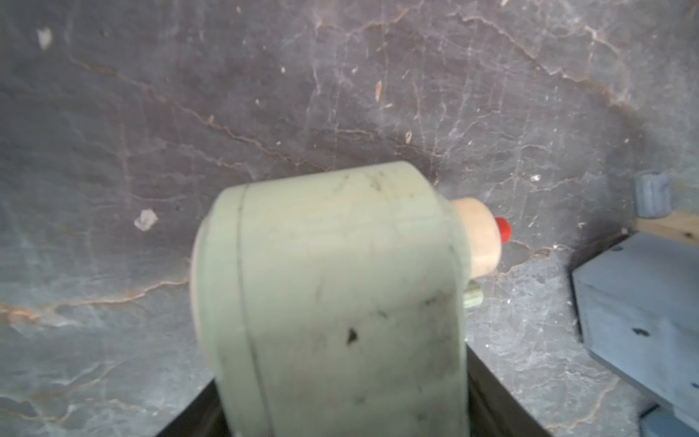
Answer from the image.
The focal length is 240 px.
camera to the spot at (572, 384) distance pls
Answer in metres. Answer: 0.153 m
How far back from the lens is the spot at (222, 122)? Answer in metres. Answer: 0.089 m
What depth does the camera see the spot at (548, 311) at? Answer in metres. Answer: 0.139 m
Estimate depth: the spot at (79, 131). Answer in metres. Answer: 0.081 m
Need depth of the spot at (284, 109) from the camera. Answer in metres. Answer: 0.093 m
